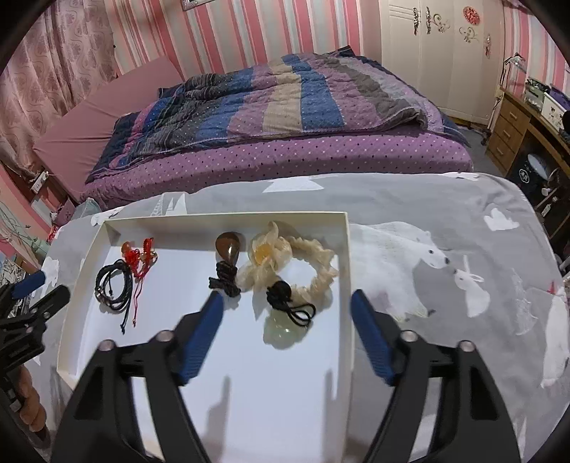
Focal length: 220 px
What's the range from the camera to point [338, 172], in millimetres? 797 mm from the camera.
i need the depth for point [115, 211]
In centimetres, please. Depth: 30.2 cm.
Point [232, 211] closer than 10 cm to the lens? no
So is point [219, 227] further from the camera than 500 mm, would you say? no
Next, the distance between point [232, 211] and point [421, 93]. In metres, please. Around 2.353 m, point to point.
